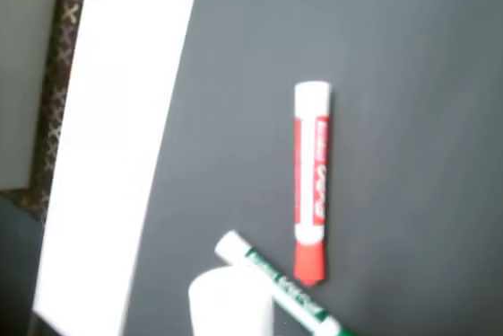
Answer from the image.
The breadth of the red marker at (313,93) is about 1.9 centimeters.
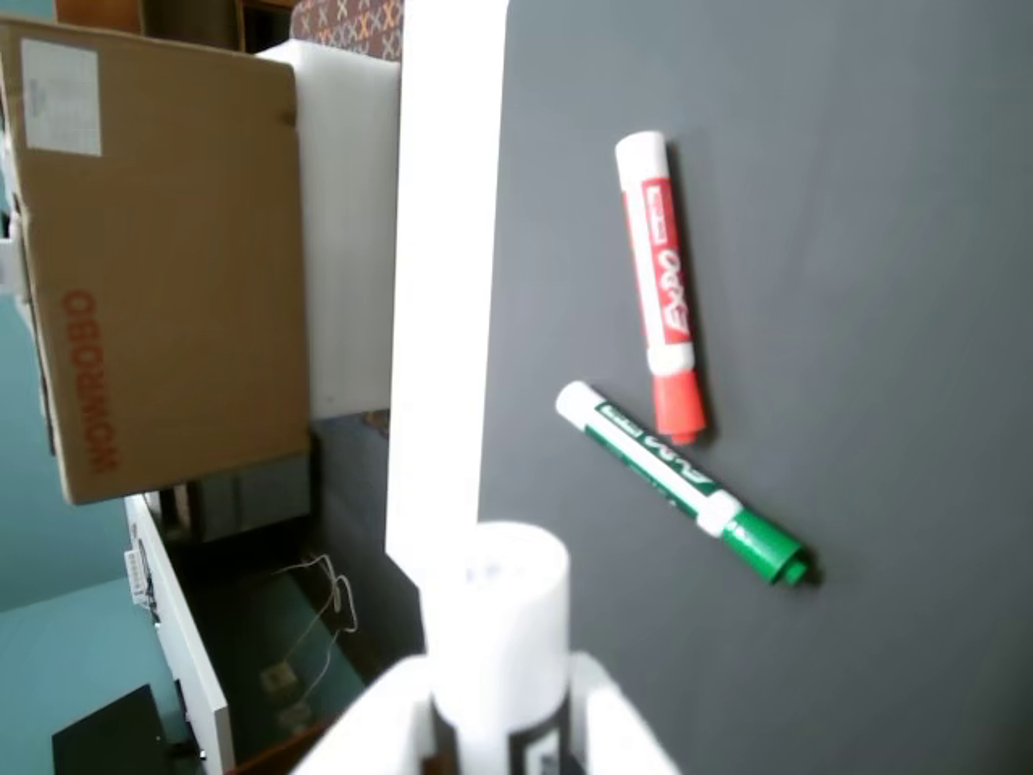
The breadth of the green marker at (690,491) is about 1.6 centimeters.
